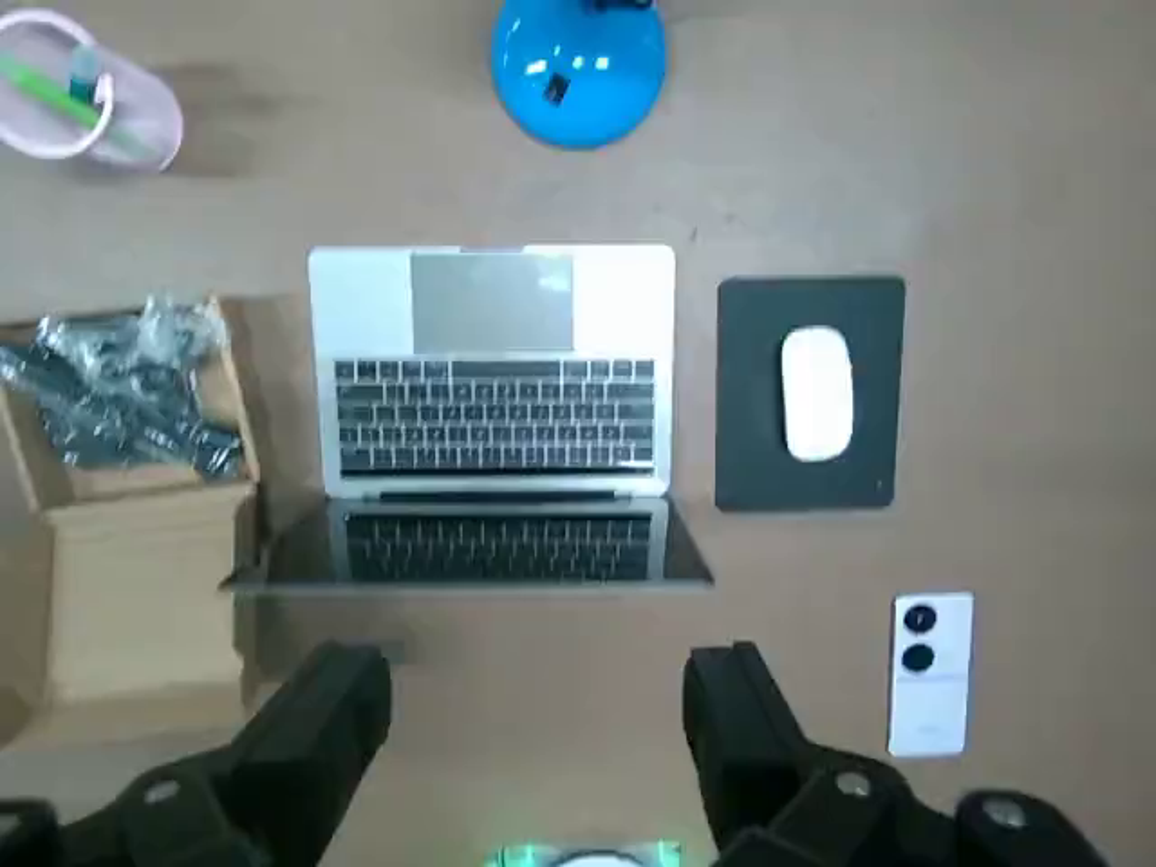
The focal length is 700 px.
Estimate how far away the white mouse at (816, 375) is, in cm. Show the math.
Real size ≈ 11.4 cm
Edge pixels: (813, 328), (822, 459)
Apparent size = √((822 - 813)² + (459 - 328)²) = 131 px
Depth = focal length × real size / apparent size = 700 × 11.4 / 131 = 60.9 cm
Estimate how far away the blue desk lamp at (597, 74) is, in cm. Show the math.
Real size ≈ 13.5 cm
Edge pixels: (494, 74), (663, 74)
Apparent size = 663 - 494 = 169 px
Depth = focal length × real size / apparent size = 700 × 13.5 / 169 = 55.9 cm
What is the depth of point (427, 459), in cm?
61.5
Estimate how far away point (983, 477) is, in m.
0.631
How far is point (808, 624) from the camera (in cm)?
65.6
